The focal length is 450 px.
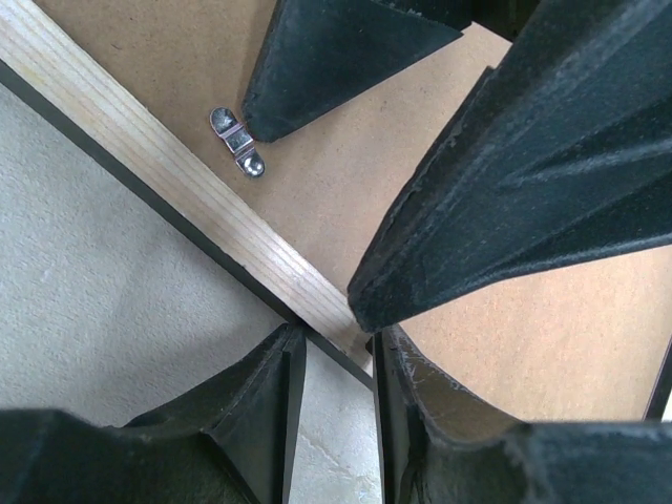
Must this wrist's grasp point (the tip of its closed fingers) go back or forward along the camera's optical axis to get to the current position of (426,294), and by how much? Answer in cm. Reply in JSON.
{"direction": "back", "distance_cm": 6.8}

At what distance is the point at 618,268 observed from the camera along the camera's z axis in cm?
25.8

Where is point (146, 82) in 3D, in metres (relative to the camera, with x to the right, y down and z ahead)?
(-0.050, -0.045, 0.123)

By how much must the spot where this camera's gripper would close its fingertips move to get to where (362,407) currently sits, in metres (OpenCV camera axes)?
(0.009, 0.034, 0.026)

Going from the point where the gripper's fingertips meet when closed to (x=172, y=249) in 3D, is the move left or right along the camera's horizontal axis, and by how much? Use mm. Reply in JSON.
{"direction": "left", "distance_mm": 49}

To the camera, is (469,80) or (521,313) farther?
(521,313)

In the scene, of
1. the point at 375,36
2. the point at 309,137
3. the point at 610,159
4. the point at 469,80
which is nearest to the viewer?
the point at 610,159

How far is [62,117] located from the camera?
10.9cm

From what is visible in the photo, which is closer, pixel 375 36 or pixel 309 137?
pixel 375 36

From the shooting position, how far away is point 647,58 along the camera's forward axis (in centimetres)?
6.0

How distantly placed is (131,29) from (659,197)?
0.131 m

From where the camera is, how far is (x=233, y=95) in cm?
13.6

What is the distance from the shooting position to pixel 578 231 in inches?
3.27

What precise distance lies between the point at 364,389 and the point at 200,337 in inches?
2.68

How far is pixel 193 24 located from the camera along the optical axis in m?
0.130

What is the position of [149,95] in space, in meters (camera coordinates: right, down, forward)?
(-0.050, -0.042, 0.123)

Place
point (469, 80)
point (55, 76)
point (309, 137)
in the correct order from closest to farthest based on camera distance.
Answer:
point (55, 76) → point (309, 137) → point (469, 80)

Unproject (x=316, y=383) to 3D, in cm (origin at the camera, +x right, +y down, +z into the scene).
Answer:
(-0.7, 4.7, 16.2)

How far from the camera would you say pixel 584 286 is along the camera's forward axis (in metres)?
0.240

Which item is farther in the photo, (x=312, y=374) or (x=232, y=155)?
(x=312, y=374)

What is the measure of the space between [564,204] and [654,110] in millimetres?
20

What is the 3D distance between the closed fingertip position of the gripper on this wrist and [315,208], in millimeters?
42

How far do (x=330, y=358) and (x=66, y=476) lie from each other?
13.2 cm

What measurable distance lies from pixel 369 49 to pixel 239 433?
107 mm

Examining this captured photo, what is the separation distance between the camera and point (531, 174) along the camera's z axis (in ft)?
0.222

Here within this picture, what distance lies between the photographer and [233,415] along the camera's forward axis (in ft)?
0.248

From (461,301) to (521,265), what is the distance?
11.0 cm
